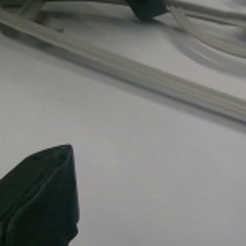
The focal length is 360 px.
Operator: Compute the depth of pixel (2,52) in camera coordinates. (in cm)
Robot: ~25.8 cm.
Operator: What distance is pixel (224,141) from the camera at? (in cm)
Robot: ~19.6 cm.
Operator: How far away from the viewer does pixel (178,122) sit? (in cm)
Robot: ~20.7 cm.
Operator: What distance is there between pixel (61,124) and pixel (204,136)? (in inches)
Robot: ~3.2 in.
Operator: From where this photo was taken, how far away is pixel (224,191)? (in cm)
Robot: ~17.0 cm.
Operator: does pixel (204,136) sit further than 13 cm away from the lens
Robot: Yes.
